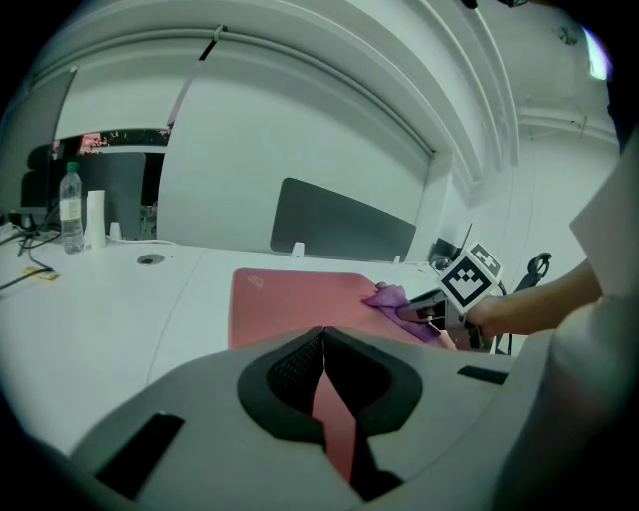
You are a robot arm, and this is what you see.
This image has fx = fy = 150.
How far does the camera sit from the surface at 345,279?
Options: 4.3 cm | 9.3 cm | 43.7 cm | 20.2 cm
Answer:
43.7 cm
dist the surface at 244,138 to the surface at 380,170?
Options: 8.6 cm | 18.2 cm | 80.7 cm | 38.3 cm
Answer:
80.7 cm
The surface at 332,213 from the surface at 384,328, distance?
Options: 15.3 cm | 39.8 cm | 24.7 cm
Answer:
39.8 cm
